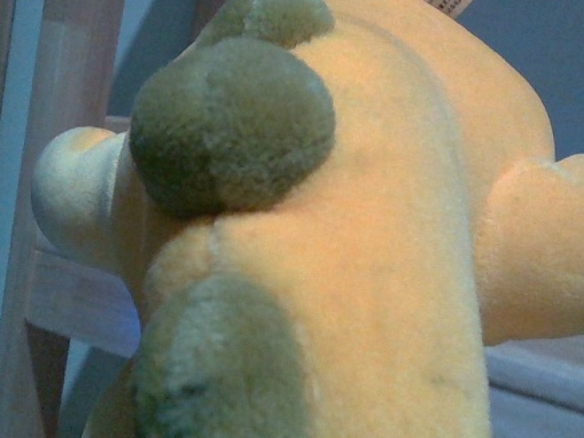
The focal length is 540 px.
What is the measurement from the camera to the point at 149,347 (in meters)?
0.061

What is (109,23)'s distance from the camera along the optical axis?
353mm

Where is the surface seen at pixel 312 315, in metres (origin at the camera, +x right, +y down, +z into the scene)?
(0.002, 0.011, 0.063)

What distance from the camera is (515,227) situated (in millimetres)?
122

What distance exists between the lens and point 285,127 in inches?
2.55

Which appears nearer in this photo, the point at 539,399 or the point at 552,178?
the point at 552,178

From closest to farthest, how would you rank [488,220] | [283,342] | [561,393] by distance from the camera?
[283,342], [488,220], [561,393]

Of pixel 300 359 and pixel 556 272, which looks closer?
pixel 300 359

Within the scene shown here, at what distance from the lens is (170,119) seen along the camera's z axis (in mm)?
63

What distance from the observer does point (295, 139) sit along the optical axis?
6.6 centimetres

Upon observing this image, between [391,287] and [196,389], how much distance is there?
0.028 meters

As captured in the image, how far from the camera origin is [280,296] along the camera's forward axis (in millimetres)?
63

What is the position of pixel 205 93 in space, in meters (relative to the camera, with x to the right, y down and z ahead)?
(-0.010, -0.015, 0.062)

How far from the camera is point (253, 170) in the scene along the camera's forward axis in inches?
2.53

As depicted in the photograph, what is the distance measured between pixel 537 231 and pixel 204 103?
9.1 centimetres

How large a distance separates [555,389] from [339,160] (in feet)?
0.877

